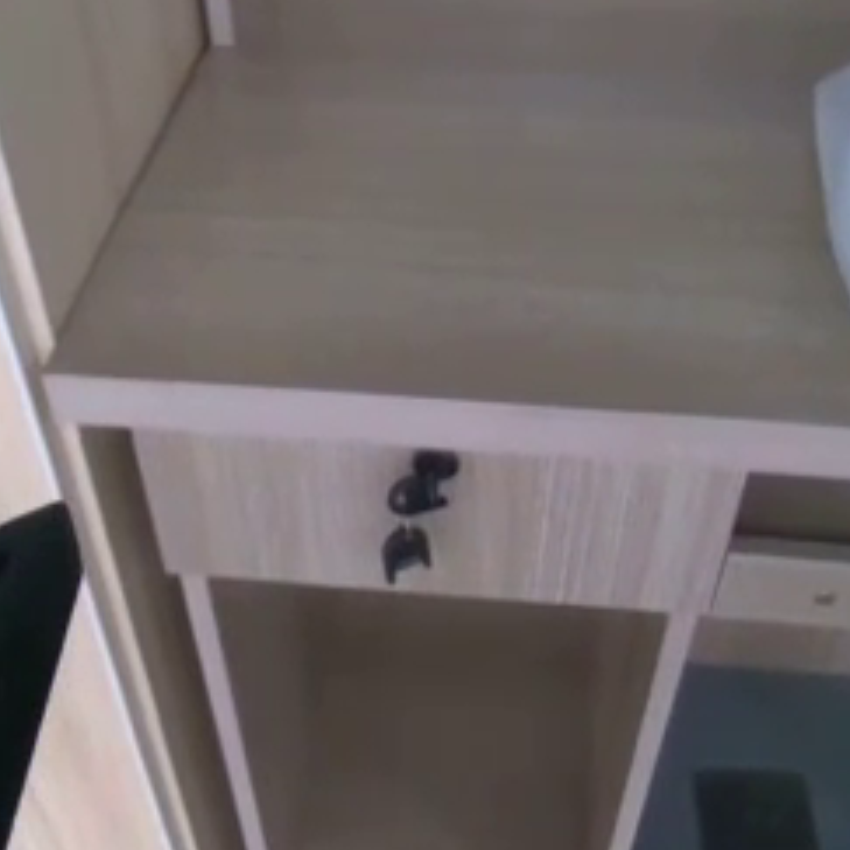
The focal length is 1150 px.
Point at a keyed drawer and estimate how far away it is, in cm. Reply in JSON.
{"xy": [533, 529], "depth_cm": 56.0}
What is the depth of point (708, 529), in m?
0.55
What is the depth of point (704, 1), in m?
0.74
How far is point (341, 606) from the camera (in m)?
1.13
